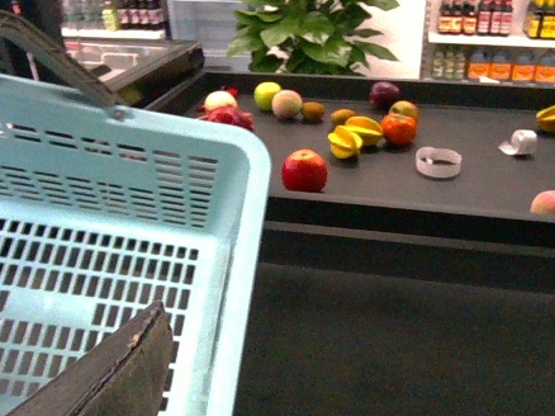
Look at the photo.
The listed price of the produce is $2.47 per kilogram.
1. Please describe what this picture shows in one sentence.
The picture shows a light blue plastic basket in front of a dark table on which assorted fruits and a few small white items are placed, with a leafy plant and shelves of bottles in the background.
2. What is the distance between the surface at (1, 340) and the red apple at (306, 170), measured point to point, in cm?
59.8 cm
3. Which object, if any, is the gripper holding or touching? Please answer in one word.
Basket
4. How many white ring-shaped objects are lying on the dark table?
There is one white ring-shaped object on the table.
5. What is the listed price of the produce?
The listed price of the produce is $2.47 per kilogram.
